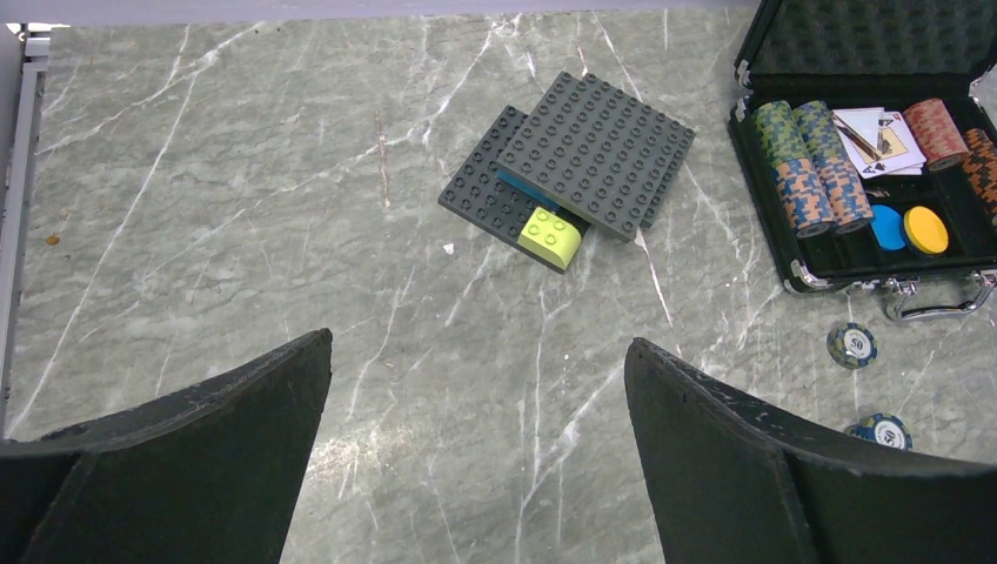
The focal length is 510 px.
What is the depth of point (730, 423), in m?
0.084
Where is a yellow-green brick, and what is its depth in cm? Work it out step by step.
Pixel: (548, 235)
Edges: (526, 224), (574, 252)
Size in the image = √((574 - 526)² + (252 - 224)²) = 56 px
Physical size ≈ 4.7 cm
Depth = focal length × physical size / size in the image = 510 × 4.7 / 56 = 42.8 cm
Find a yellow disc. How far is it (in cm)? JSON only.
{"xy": [925, 229], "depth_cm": 49.9}
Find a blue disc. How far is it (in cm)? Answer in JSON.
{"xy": [888, 222], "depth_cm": 50.4}
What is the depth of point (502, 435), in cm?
39.2
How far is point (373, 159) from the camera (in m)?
0.462
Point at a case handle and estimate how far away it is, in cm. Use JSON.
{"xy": [904, 287], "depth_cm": 46.5}
